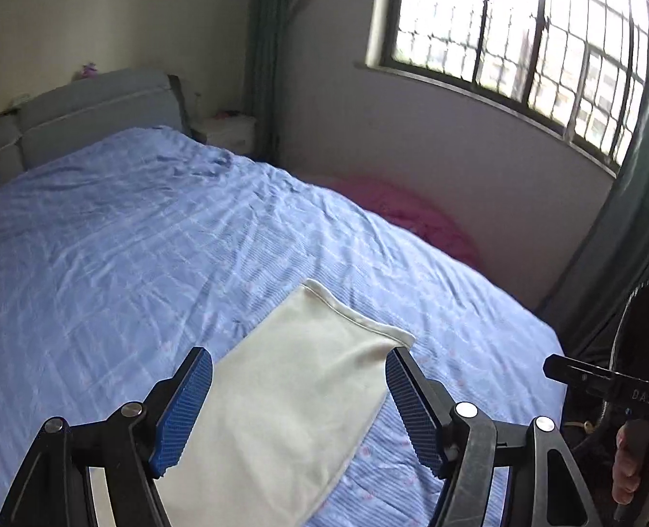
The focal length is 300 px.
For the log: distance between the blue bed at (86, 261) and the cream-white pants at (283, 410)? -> roughly 56.3 cm
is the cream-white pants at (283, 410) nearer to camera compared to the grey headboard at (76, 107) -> yes
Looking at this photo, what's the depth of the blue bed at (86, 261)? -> roughly 52.9 cm
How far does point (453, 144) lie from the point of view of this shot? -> roughly 130.9 cm
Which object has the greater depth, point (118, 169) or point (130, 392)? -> point (118, 169)
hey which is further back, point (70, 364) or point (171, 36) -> point (171, 36)
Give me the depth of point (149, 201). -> roughly 76.1 cm
